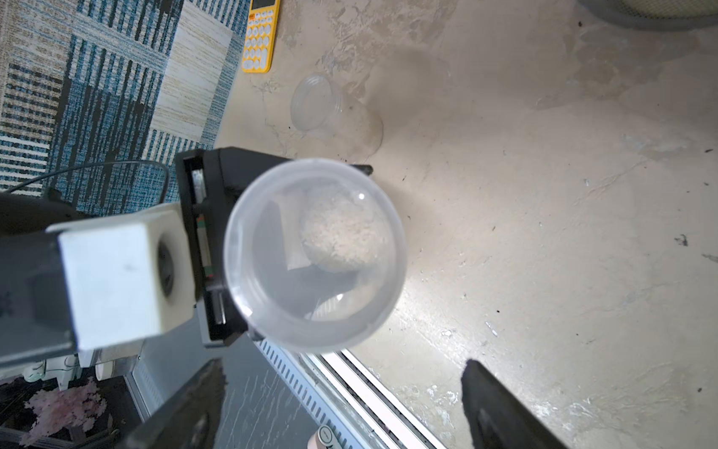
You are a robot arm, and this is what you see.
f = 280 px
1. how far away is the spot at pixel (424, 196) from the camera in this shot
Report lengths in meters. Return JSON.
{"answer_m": 0.372}
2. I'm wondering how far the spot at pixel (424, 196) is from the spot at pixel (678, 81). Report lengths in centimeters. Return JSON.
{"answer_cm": 23.7}
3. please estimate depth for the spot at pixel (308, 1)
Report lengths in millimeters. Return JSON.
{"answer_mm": 494}
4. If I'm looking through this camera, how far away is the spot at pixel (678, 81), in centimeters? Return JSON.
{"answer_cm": 25.9}
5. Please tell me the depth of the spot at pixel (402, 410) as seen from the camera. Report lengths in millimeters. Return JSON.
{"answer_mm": 379}
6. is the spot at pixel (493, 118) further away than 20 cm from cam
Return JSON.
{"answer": true}
